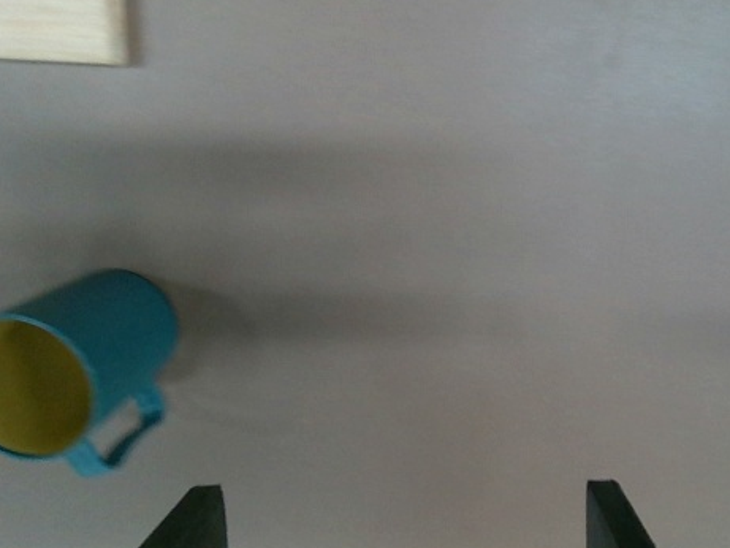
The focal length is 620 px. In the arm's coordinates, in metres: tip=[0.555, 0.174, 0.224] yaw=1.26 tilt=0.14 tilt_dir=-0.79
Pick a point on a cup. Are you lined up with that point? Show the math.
Cup: at (40, 371)
Going straight down, the gripper lands at: (450, 278)
Offset right in the image ≈ -0.238 m
Offset up in the image ≈ -0.043 m
Image right, in the arm's axes = (cos(yaw), sin(yaw)) = (cos(1.26), sin(1.26)) = (0.306, 0.952)
Image up, in the arm's axes = (-sin(yaw), cos(yaw)) = (-0.952, 0.306)
Move = offset right × image right + offset up × image up = -0.238 × (0.306, 0.952) + (-0.043) × (-0.952, 0.306) = (-0.032, -0.240) m
Goal = tip + move = (0.555, 0.174) + (-0.032, -0.240) = (0.523, -0.066) m
Distance to move = √((-0.032)² + (-0.240)²) = 0.242 m
Lined up (within 0.02 m)? 0.242 ≥ 0.02, so no
